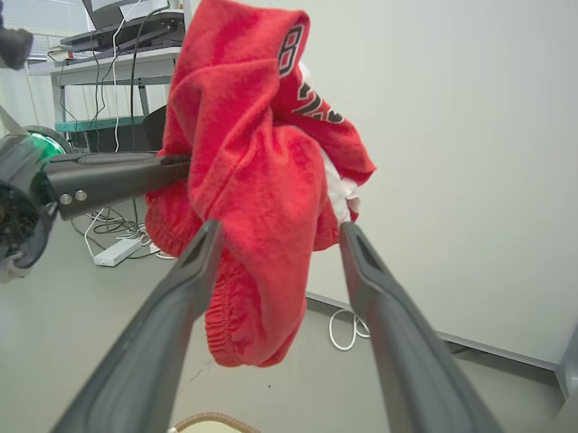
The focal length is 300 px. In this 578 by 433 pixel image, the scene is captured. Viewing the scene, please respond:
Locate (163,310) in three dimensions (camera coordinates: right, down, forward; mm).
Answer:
(-30, 23, 69)

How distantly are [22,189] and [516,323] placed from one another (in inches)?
32.84

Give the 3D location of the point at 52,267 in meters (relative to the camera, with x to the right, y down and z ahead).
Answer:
(-0.977, 0.210, 1.166)

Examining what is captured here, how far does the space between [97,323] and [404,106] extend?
40.05 inches

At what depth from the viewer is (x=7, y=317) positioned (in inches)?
34.94

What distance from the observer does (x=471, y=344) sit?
69.7 cm

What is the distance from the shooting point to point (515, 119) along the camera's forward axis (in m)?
0.519

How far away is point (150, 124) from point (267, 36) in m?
1.706

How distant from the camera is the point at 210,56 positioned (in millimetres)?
121

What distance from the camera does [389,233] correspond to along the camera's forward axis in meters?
0.702

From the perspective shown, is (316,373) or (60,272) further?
(60,272)

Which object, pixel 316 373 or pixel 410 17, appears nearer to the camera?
pixel 410 17

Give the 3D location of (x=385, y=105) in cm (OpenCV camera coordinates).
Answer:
(19.8, -23.1, 61.1)

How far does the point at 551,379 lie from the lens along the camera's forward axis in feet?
2.215

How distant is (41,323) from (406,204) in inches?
43.40

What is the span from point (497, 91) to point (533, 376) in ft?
2.188

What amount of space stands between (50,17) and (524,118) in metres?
3.274

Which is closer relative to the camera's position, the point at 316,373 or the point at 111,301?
the point at 316,373

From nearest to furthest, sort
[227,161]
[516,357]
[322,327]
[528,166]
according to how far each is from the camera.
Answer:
[227,161] → [528,166] → [516,357] → [322,327]

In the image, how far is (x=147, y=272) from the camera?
112.6cm

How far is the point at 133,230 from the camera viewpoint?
1459mm

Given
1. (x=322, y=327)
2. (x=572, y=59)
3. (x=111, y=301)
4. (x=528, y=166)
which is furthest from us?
(x=111, y=301)

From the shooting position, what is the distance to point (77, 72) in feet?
4.190
